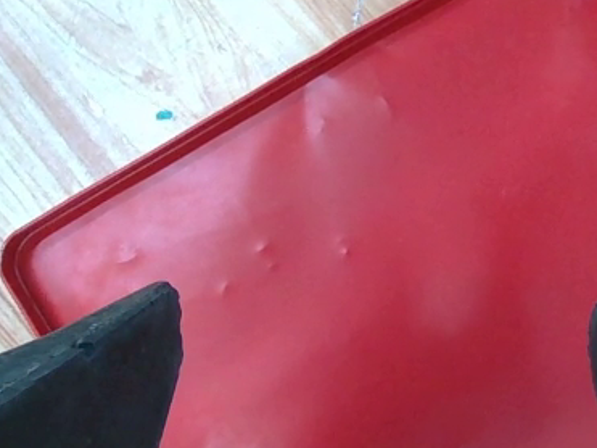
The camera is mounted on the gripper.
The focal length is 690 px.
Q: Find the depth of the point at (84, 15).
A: The depth of the point at (84, 15) is 0.271 meters.
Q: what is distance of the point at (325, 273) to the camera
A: The distance from the camera to the point at (325, 273) comes out to 0.255 meters.
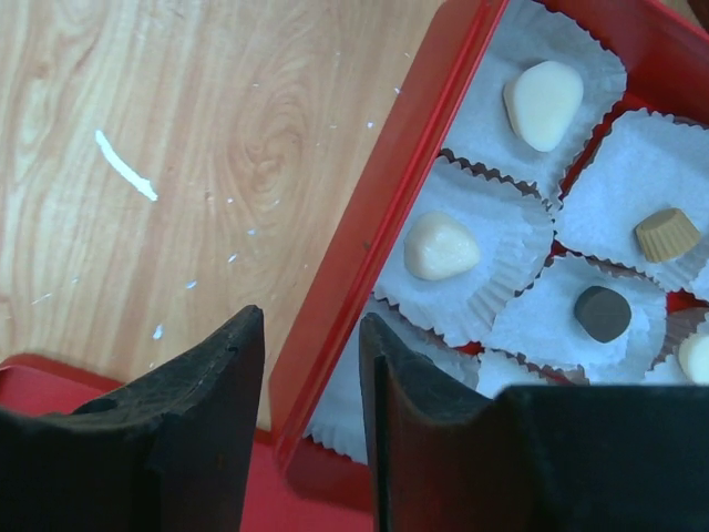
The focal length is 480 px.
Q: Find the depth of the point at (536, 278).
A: The depth of the point at (536, 278) is 0.214 meters.
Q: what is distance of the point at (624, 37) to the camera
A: The distance from the camera to the point at (624, 37) comes out to 0.179 meters.
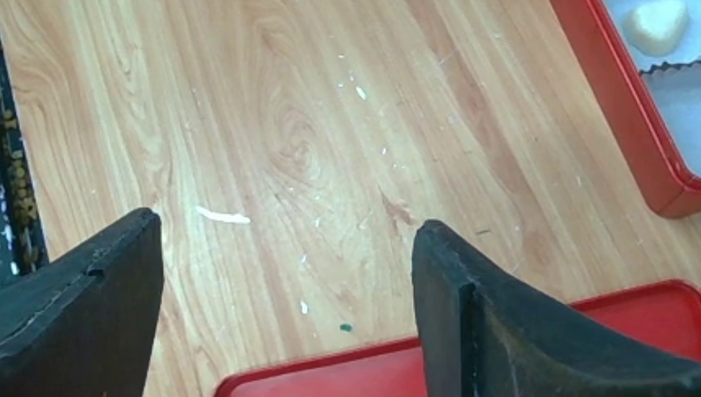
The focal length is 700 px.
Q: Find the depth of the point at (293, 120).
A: The depth of the point at (293, 120) is 0.408 meters.
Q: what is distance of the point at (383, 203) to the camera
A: The distance from the camera to the point at (383, 203) comes out to 0.387 meters.
